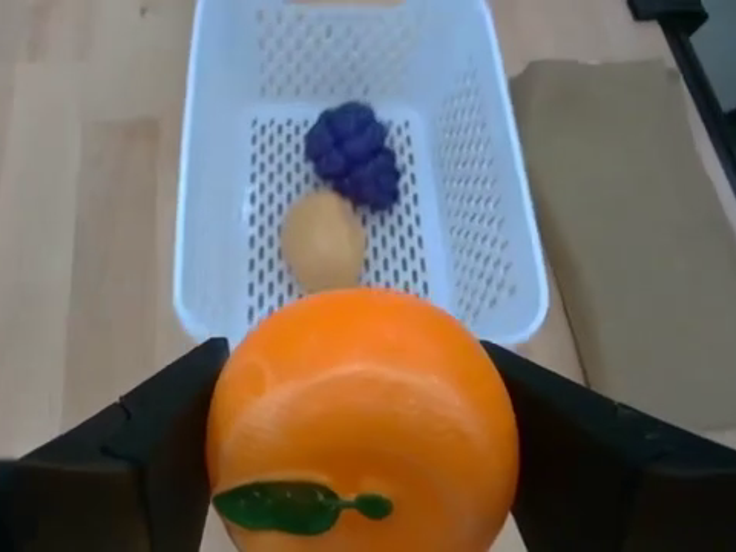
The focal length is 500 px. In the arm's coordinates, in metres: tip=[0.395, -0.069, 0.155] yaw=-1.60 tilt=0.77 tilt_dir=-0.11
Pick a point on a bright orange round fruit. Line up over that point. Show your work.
Bright orange round fruit: at (364, 417)
Where the gripper would land: (357, 367)
Offset right in the image: about -0.005 m
Offset up in the image: about -0.016 m
Image right, in the arm's axes = (cos(yaw), sin(yaw)) = (cos(-1.60), sin(-1.60)) = (-0.029, -1.000)
Image up, in the arm's axes = (-sin(yaw), cos(yaw)) = (1.000, -0.029)
Move = offset right * image right + offset up * image up = -0.005 * (-0.029, -1.000) + (-0.016) * (1.000, -0.029) = (-0.016, 0.005) m
Goal = tip + move = (0.395, -0.069) + (-0.016, 0.005) = (0.379, -0.064) m
Length of the move = sqrt((-0.016)^2 + 0.005^2) = 0.017 m
Already lined up (within 0.02 m)? 0.017 < 0.02, so yes
